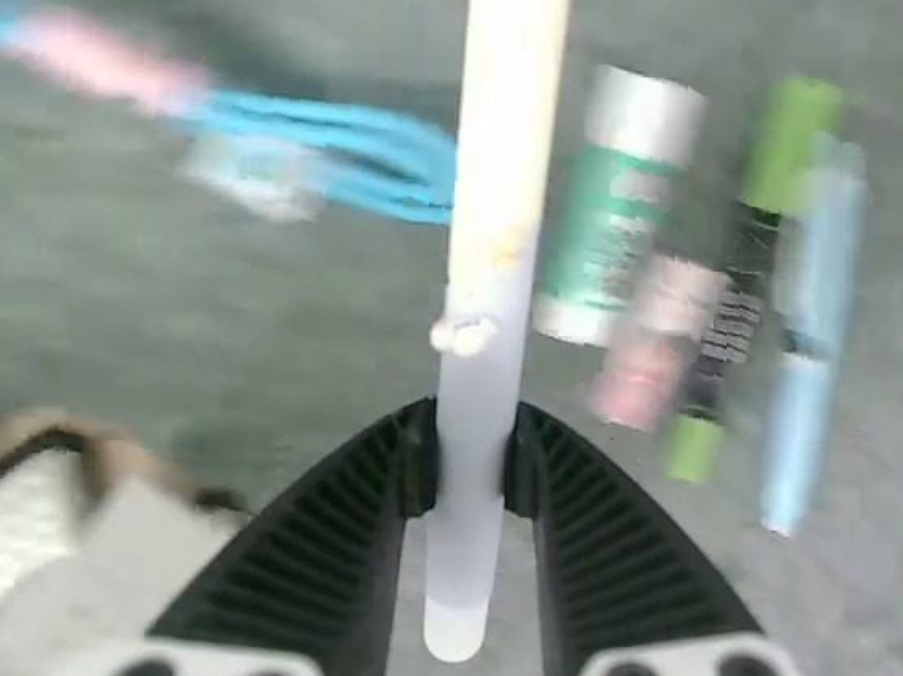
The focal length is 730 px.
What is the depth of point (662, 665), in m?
0.075
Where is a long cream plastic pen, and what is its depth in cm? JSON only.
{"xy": [502, 164], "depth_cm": 10.4}
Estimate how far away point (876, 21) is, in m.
0.225
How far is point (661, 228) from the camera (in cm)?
23.9
